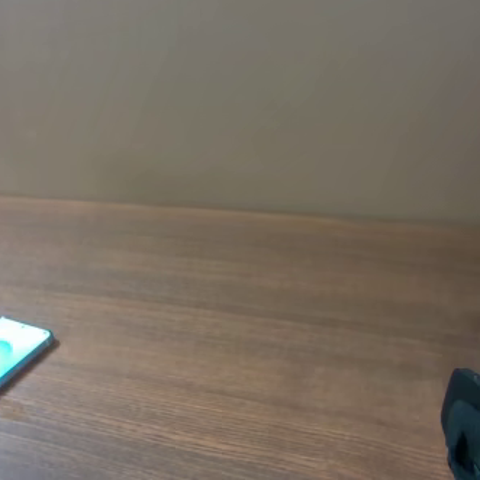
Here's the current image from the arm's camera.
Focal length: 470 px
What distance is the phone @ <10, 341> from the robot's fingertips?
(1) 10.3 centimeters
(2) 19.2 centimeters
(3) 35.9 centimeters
(3)
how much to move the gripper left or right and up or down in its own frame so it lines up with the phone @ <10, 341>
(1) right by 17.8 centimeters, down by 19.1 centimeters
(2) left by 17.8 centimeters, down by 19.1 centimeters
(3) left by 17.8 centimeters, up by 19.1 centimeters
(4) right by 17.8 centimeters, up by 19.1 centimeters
(2)
